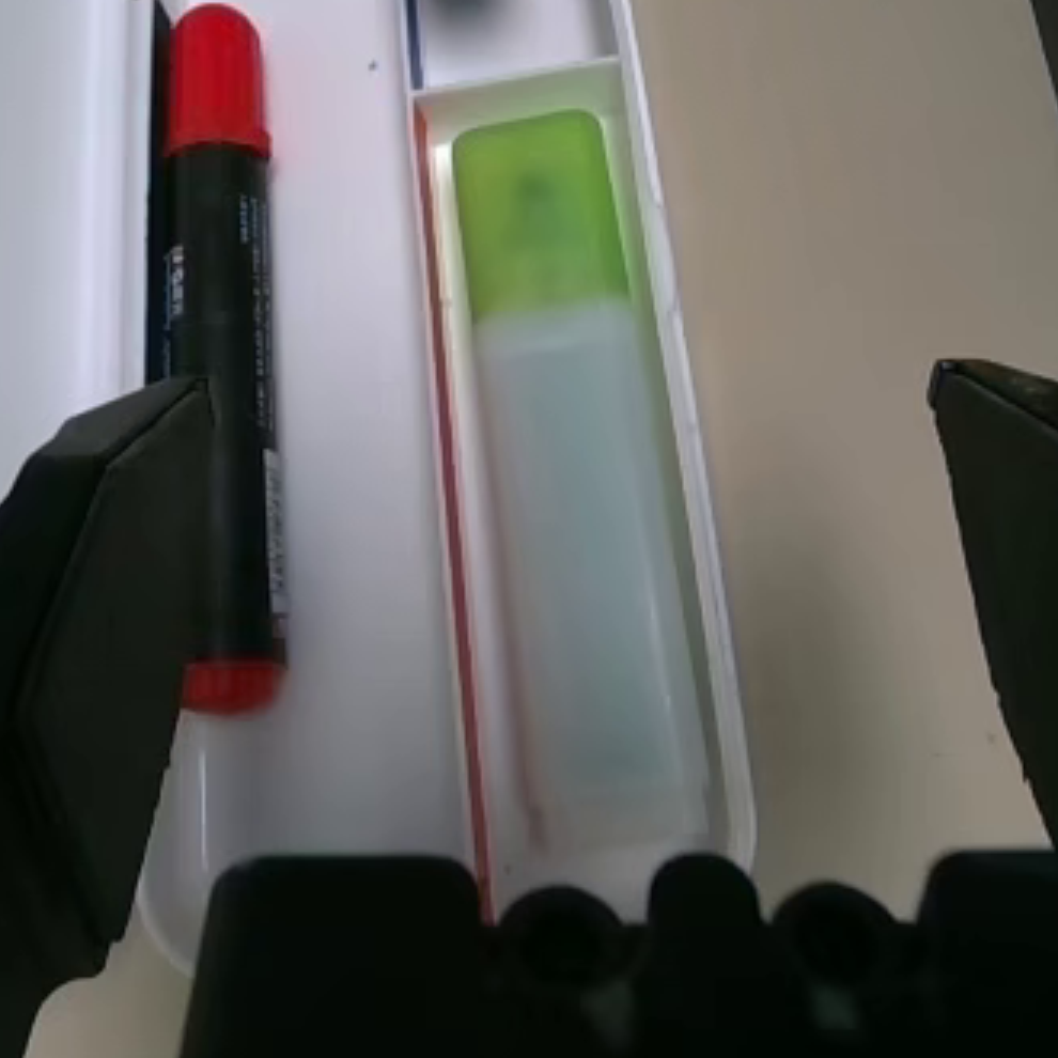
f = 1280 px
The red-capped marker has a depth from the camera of 21.8 cm.
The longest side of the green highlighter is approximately 11.9 cm.
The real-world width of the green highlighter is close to 2.7 cm.
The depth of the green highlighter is 19.8 cm.
